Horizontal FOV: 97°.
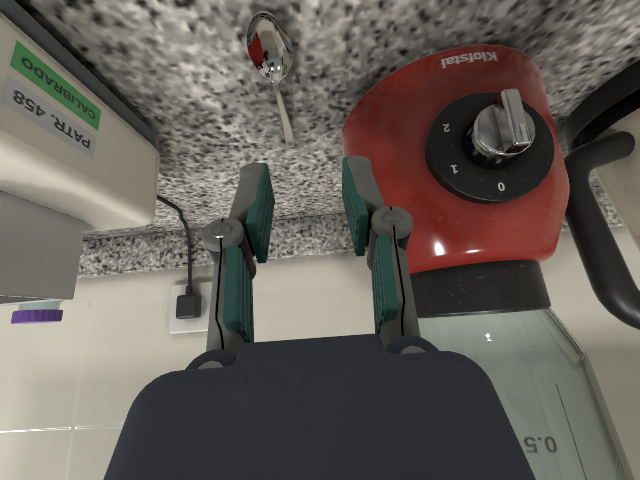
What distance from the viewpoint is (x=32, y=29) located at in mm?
151

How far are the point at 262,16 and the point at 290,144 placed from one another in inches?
5.10

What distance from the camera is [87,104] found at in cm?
17.8

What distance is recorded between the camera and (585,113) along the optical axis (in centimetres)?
26.0

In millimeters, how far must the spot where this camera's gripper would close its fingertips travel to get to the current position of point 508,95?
116

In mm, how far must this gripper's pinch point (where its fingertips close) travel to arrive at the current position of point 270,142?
179

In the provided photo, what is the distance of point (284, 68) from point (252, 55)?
0.88 inches

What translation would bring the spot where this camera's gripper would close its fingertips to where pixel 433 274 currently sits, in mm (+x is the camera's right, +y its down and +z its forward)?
(84, 44, 59)

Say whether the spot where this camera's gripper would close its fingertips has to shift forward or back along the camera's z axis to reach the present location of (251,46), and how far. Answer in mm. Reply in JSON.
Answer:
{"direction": "forward", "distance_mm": 45}

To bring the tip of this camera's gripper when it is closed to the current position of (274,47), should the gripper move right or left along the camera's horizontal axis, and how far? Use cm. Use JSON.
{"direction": "left", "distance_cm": 2.4}

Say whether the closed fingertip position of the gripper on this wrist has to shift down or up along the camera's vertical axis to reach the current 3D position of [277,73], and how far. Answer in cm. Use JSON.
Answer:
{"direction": "up", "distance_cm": 9.7}

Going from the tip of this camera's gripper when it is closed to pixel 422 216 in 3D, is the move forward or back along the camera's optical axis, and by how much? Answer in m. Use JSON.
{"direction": "forward", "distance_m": 0.048}

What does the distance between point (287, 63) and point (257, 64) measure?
2.0 cm

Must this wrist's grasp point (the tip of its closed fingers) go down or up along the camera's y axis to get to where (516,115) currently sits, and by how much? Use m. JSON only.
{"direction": "up", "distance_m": 0.043}

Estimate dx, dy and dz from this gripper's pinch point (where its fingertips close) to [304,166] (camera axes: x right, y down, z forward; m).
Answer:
(-0.013, -0.068, 0.204)

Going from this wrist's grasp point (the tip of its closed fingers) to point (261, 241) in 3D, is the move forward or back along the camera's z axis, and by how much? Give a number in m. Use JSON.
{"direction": "back", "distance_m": 0.021}

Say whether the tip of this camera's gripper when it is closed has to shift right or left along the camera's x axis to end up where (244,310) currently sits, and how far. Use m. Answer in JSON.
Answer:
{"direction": "left", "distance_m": 0.018}

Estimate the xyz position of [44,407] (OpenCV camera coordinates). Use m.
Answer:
(-0.466, 0.283, 0.478)

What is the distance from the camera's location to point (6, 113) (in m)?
0.133

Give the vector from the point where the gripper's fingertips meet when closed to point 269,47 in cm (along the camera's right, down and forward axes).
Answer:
(-2.7, -10.7, 5.2)
